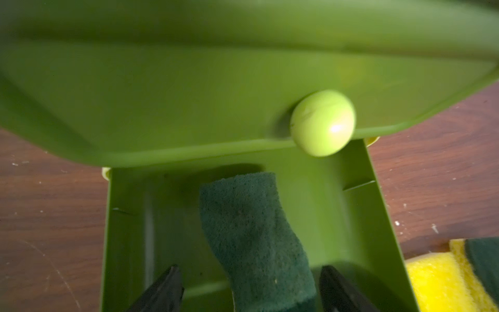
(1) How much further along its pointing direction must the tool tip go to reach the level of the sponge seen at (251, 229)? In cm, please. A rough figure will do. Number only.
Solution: 3
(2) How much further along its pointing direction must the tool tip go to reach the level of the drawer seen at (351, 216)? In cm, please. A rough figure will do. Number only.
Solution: 7
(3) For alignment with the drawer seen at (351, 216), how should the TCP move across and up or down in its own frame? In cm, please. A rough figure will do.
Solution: 10 to the right and 3 down
